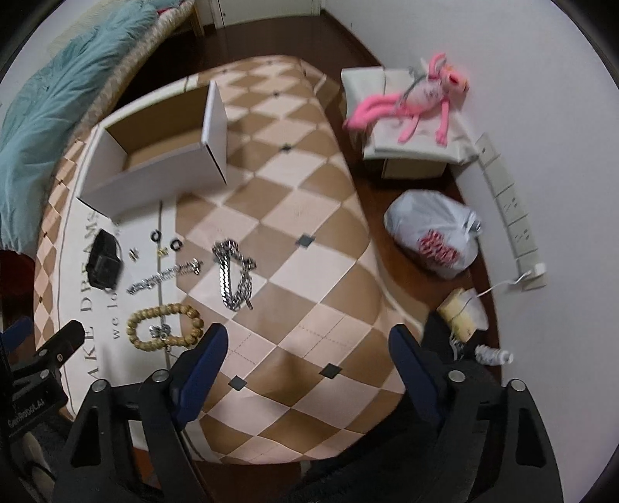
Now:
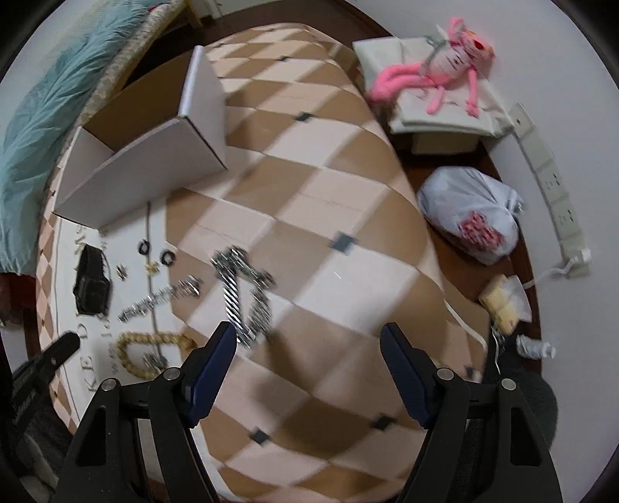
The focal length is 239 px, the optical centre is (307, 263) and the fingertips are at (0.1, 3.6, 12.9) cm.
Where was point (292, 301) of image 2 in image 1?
[268, 279]
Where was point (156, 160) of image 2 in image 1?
[176, 171]
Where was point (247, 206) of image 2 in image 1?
[240, 211]
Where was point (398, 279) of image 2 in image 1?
[343, 268]
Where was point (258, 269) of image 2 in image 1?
[245, 256]
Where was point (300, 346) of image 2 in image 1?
[272, 311]
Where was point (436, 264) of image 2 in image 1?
[374, 261]
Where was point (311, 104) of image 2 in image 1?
[293, 138]
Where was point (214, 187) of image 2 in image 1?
[216, 195]
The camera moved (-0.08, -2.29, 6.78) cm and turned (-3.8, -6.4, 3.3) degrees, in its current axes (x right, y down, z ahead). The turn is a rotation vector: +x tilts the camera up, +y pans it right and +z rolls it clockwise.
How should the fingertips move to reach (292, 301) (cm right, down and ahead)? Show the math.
In image 1: (268, 279)
Lens distortion: small
With the camera's turn undone = (268, 279) rotated by (3.8, 6.4, -3.3) degrees = (296, 264)
Parallax in y = 264 - 301 = -37 px
Pixels from centre = 264 - 263 = 1 px
Depth = (focal length × move down - pixels from centre × move ahead) / parallax = (239 × (-2.29) - 1 × 6.78) / (-37) = (-547.31 - 6.78) / (-37) = -554.09 / (-37) = 15.0 cm
Right of the camera = (x - centre x) × depth / focal length = (292 - 307) × 15.0 / 239 = -0.9 cm
Down from the camera = (y - centre y) × depth / focal length = (301 - 263) × 15.0 / 239 = 2.4 cm
From the fingertips = (right, down, depth) - fingertips = (-0.9, 2.4, 15.0) - (0.1, 3.6, 12.9) = (-1.0, -1.2, 2.1) cm
Between the fingers? no
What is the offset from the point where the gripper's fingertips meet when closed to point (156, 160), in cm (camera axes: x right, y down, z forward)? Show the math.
In image 1: (176, 171)
Lens distortion: too large to triangulate
Estimated depth ≈ 13.8 cm
Right of the camera ≈ -11.2 cm
Down from the camera ≈ -7.5 cm
From the fingertips = (right, down, depth) - fingertips = (-11.2, -7.5, 13.8) - (0.1, 3.6, 12.9) = (-11.3, -11.1, 0.9) cm
Between the fingers? no
